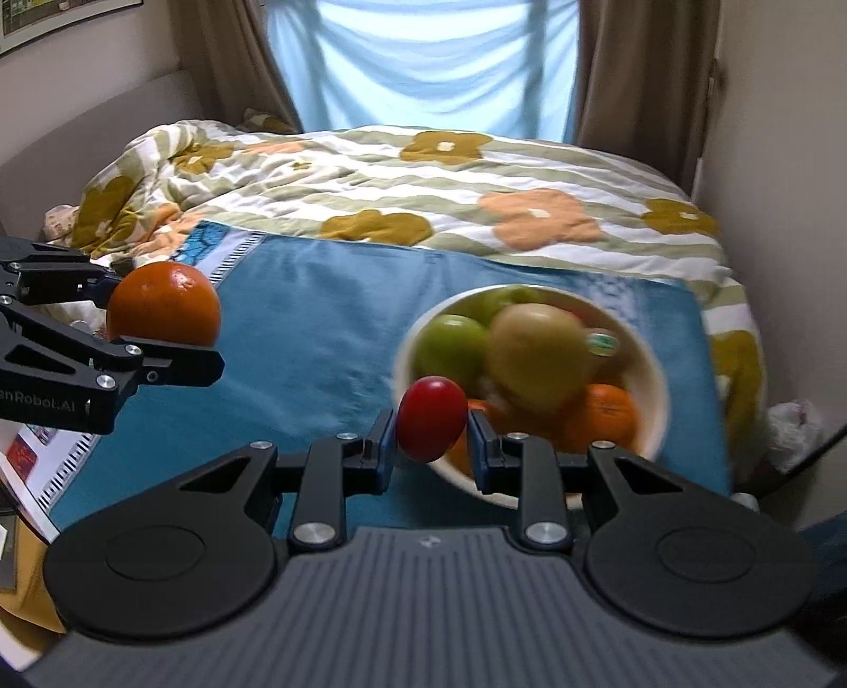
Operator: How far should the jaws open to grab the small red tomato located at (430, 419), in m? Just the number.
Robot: 0.025
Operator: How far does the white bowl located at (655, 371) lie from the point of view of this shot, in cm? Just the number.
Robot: 27.0
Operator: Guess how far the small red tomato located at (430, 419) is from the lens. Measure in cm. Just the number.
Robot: 13.5
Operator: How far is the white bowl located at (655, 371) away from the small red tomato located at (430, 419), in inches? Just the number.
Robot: 8.7
